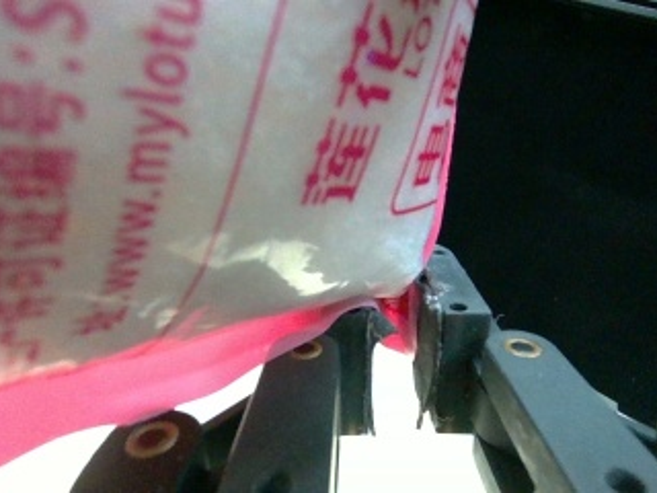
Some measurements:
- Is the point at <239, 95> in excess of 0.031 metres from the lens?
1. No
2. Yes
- 2.
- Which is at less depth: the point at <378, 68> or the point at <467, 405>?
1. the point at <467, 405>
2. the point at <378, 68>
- 2.
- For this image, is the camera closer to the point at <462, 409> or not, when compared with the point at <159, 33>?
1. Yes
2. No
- 2.
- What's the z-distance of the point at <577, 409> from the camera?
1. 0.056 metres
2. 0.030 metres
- 1.
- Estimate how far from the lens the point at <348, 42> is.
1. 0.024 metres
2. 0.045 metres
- 2.
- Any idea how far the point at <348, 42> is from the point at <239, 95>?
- 0.013 metres
